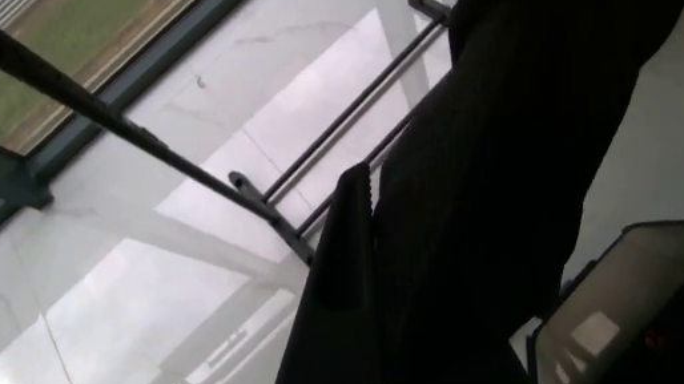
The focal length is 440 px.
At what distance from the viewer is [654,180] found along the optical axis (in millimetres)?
896

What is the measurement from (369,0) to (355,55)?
18.6cm

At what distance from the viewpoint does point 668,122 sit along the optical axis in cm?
92.3

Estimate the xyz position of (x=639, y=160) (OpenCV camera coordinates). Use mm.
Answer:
(634, -69, 916)

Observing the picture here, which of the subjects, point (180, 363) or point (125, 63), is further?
point (125, 63)

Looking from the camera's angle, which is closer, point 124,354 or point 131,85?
point 124,354

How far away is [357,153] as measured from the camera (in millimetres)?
1078

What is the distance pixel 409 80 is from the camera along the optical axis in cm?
111.1

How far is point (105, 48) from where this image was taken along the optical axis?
124.0cm

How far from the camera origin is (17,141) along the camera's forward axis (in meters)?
1.25

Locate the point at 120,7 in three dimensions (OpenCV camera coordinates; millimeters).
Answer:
(-626, -524, 1195)

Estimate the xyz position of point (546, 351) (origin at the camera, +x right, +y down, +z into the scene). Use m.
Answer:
(0.314, 0.246, 0.665)

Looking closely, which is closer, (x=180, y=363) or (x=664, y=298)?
(x=664, y=298)

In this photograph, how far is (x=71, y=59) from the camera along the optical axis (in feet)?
3.94

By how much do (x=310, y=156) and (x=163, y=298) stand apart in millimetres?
512

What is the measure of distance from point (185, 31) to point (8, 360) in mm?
1029

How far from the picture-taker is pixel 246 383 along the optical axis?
951 millimetres

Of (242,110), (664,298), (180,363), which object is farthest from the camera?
(242,110)

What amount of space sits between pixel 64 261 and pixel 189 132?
495 millimetres

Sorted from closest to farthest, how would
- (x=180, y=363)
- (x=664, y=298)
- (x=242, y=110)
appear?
(x=664, y=298)
(x=180, y=363)
(x=242, y=110)

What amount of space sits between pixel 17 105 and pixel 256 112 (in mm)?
676

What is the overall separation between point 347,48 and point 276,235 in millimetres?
554

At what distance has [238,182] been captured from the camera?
1.10 metres
